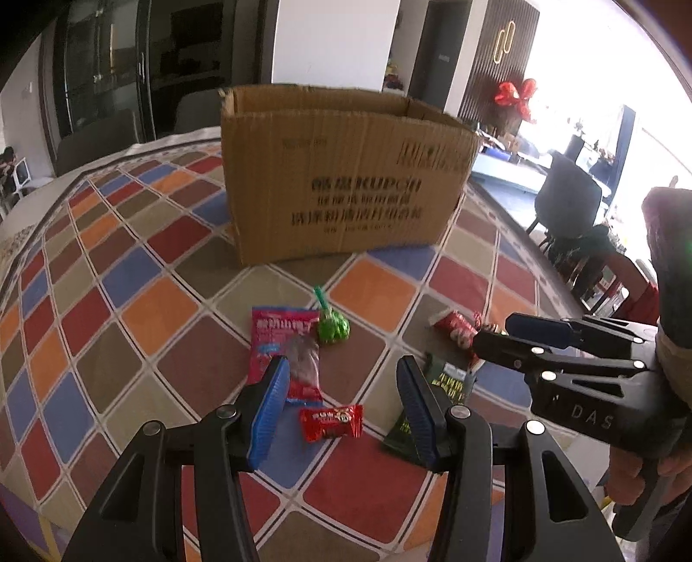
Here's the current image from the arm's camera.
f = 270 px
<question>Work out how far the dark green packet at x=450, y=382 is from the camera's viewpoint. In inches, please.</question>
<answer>7.5 in.</answer>
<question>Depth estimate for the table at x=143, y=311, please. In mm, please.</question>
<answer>202 mm.</answer>
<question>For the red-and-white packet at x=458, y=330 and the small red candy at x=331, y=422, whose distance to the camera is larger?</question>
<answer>The red-and-white packet.</answer>
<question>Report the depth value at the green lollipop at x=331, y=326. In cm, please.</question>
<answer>19.8 cm.</answer>
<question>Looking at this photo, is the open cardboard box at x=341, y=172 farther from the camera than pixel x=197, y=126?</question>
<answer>No.</answer>
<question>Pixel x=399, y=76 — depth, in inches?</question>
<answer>105.8 in.</answer>
